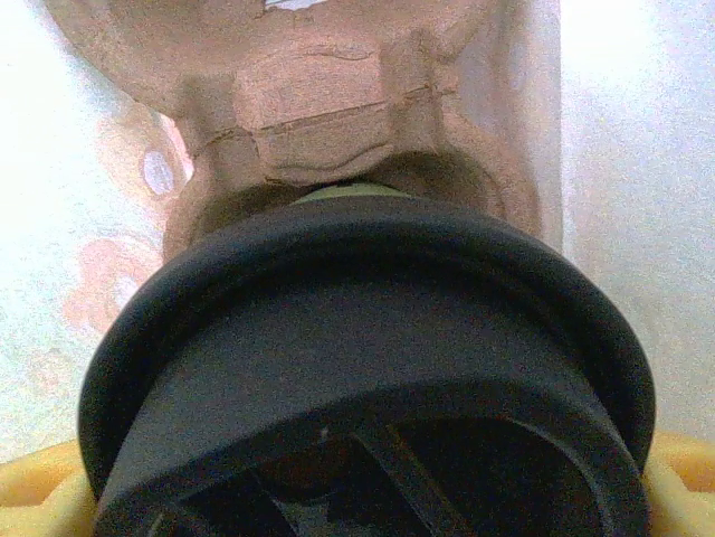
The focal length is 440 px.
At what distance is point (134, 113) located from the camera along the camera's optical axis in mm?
142

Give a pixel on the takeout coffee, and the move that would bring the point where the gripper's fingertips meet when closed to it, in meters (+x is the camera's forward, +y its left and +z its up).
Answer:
(369, 336), offset (-0.041, 0.000, 0.027)

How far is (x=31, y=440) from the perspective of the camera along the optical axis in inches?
7.55

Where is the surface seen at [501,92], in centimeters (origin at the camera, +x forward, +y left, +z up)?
(14.3, -4.6, 5.8)

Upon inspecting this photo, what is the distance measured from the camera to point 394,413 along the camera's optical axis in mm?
48

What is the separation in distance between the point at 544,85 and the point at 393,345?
0.129m

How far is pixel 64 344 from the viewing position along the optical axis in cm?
17.5

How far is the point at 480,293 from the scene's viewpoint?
62 mm

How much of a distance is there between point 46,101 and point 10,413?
0.137m

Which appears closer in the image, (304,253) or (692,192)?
(304,253)

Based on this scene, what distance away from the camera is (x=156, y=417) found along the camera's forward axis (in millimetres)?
55

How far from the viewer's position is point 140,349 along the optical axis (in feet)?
0.205

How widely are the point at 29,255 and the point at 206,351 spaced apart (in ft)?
0.485

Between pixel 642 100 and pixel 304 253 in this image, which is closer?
pixel 304 253

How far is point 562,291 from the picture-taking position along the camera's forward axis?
0.062 m

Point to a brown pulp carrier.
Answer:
(324, 106)

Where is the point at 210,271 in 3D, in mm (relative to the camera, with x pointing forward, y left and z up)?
(60, 21, 0)

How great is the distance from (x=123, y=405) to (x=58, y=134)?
0.121 meters

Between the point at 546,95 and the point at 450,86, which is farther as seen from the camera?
the point at 546,95
